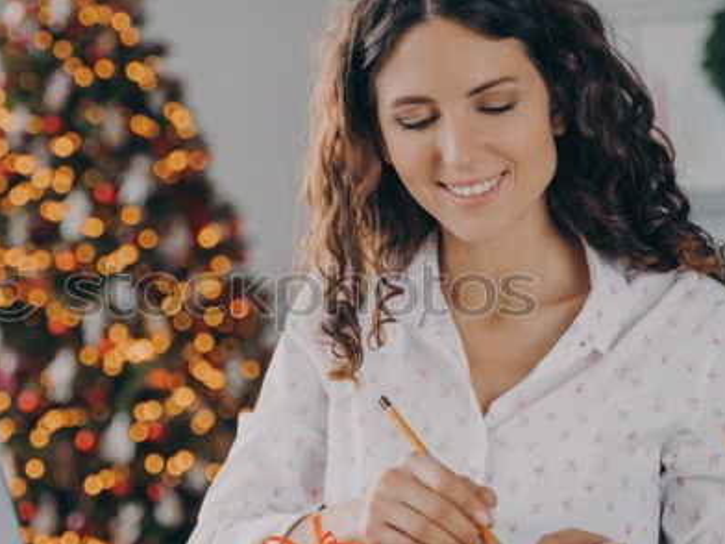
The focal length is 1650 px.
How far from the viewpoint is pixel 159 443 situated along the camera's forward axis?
11.2 ft

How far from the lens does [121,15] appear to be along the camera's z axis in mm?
3602

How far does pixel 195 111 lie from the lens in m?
4.13

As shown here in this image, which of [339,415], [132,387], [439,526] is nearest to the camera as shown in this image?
[439,526]

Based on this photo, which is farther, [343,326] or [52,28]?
[52,28]

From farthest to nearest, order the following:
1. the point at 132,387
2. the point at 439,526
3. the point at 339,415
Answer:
the point at 132,387
the point at 339,415
the point at 439,526

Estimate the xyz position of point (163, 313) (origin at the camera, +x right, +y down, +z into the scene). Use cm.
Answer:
(-42, 9, 346)

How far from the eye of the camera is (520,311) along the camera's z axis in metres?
1.83

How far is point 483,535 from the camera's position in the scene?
4.40ft

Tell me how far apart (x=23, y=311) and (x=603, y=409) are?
204 cm

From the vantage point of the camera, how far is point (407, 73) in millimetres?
1765

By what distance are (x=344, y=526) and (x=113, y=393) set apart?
6.69 feet

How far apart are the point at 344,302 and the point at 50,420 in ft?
5.61

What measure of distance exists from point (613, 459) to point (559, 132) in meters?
0.39

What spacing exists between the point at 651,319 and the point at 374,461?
0.32 m

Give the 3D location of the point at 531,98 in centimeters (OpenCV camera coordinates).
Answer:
(18, -18, 176)

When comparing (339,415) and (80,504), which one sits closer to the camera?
(339,415)

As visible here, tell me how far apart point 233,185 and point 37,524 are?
1.05m

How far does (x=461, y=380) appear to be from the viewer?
177cm

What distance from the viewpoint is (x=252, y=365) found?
3.50 m

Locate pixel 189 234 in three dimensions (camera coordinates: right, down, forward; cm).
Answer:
(-37, -8, 355)

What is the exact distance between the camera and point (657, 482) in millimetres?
1683

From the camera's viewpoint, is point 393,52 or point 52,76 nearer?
point 393,52
